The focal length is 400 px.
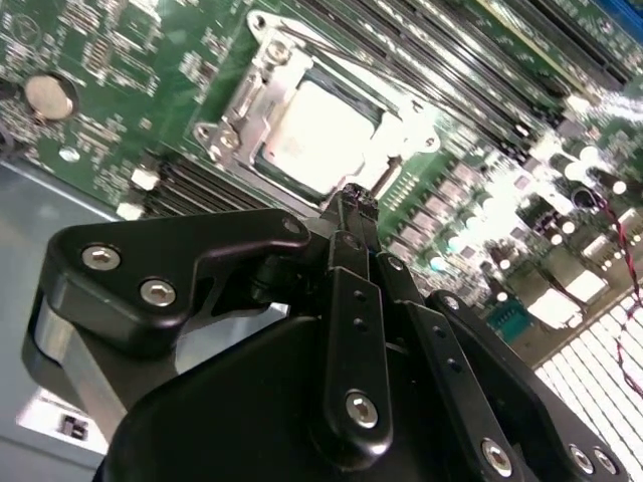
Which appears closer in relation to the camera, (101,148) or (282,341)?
(282,341)

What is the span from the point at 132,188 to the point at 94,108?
4.2 cm

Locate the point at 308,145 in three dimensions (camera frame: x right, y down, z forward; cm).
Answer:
(-0.5, -4.4, 18.6)

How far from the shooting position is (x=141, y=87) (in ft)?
0.598

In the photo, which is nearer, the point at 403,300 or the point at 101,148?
the point at 403,300

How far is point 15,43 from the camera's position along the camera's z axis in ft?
0.572

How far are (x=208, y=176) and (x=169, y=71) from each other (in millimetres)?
50

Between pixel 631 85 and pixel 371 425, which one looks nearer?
pixel 371 425

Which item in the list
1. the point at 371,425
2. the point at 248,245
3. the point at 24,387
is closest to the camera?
the point at 371,425

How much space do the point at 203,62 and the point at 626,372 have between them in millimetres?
234

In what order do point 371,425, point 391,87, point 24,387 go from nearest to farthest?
point 371,425
point 24,387
point 391,87

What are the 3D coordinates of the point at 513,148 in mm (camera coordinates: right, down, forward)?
(90, -42, 184)

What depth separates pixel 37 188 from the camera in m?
0.195

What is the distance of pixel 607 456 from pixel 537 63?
0.510 feet

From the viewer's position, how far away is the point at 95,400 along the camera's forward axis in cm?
6.7

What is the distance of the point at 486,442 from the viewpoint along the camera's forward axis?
2.66 inches

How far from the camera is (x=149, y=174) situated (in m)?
0.186

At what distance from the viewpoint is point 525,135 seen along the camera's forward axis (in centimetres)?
18.2

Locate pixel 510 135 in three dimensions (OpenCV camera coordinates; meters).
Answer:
(0.090, -0.049, 0.186)

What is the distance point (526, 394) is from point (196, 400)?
0.075 metres

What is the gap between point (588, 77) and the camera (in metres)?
0.176

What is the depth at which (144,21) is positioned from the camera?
17.0 centimetres
